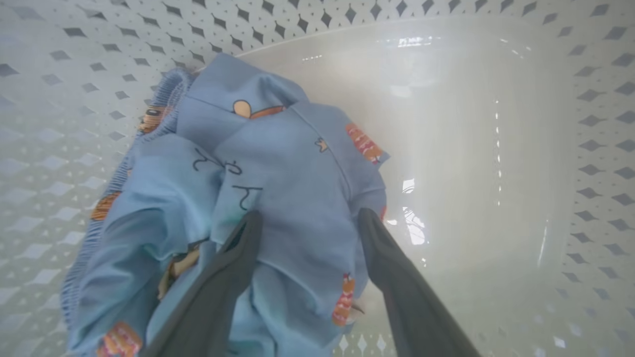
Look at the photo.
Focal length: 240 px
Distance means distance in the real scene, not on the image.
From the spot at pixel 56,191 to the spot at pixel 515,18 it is 0.227 metres.
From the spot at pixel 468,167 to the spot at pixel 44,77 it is 0.206 metres.
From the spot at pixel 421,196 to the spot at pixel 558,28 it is 0.095 metres.
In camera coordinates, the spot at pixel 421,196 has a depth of 0.144 metres.
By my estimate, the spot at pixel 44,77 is 0.095 metres from the camera.
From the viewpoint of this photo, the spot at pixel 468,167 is 0.135 metres away.
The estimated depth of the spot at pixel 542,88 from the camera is 0.111 metres.
